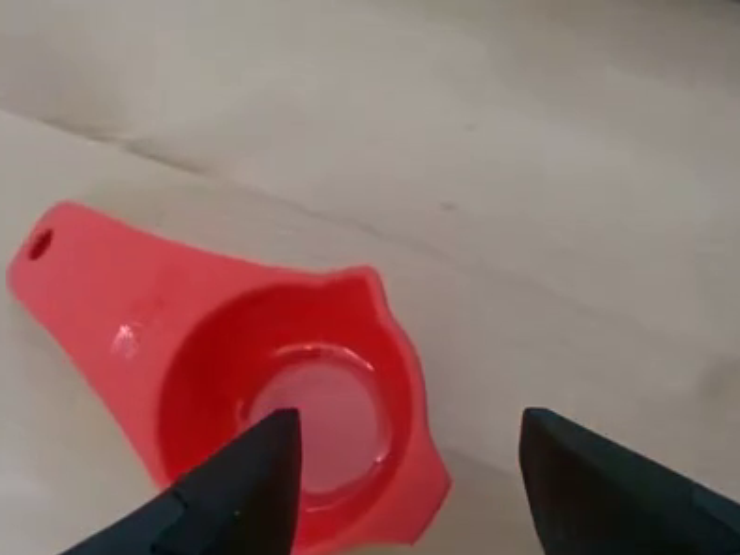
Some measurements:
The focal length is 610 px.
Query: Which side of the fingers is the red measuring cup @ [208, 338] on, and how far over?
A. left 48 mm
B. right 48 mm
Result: A
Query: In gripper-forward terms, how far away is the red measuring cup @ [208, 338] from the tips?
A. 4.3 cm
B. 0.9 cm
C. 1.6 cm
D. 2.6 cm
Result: A
